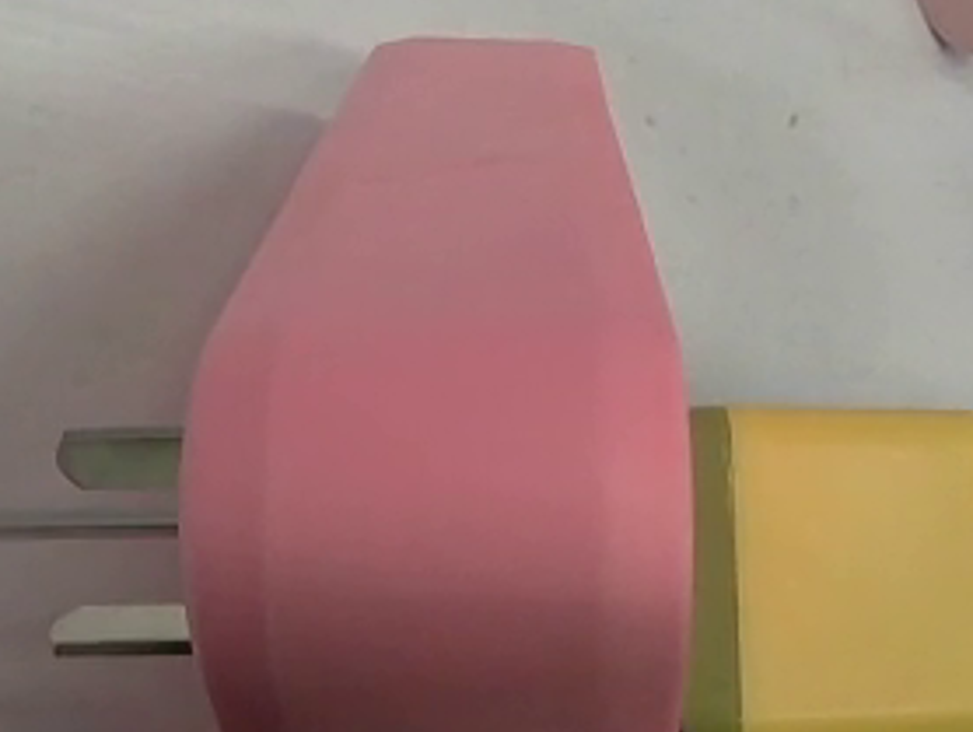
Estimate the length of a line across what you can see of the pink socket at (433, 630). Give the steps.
Real span ≈ 2.9 cm
Opposite edges: (190, 630), (687, 630)
Apparent span = 687 − 190 = 497 px
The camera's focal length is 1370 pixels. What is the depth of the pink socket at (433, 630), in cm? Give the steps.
Distance from the camera = focal length × real span / apparent span = 1370 × 2.9 / 497 = 8.0 cm
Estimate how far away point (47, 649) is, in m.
0.165
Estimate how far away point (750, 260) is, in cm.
26.7
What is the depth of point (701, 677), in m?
0.150
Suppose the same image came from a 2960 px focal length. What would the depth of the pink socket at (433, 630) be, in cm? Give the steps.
Distance from the camera = focal length × real span / apparent span = 2960 × 2.9 / 497 = 17.3 cm
